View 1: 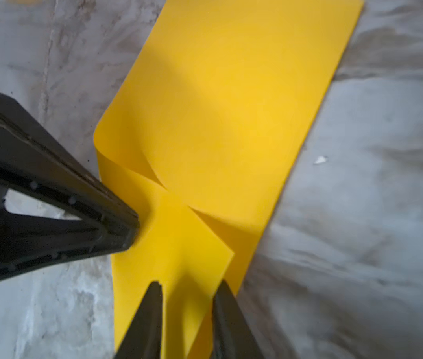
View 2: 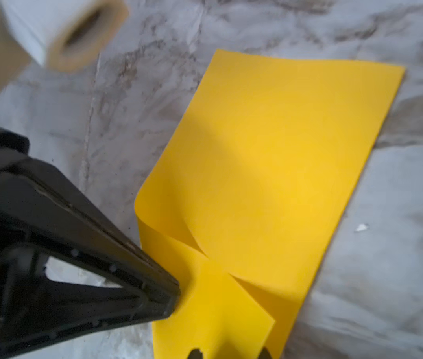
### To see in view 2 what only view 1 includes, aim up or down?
down

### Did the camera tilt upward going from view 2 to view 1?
no

